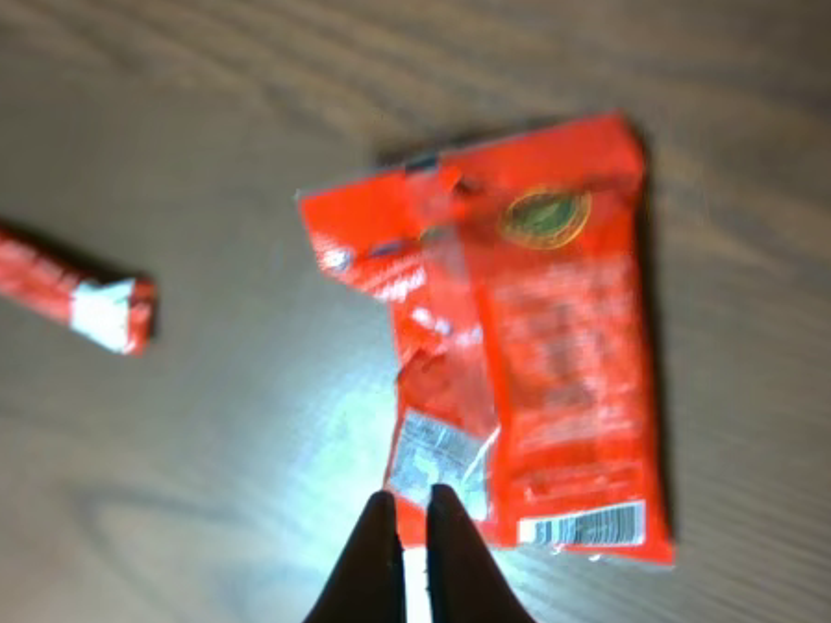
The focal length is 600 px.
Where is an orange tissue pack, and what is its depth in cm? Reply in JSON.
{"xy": [482, 235], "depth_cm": 20.1}
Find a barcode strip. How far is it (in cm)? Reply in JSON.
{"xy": [609, 525], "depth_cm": 20.7}
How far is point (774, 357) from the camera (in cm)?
20.5
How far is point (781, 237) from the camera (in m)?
0.199
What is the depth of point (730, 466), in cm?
21.5
